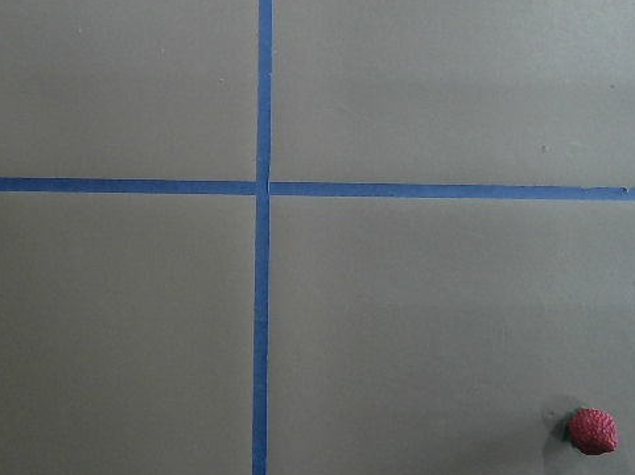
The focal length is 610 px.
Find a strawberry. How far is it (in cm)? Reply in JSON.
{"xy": [592, 429], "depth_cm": 40.8}
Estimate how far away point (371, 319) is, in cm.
43.7
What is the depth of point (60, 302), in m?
0.430
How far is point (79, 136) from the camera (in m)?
0.439
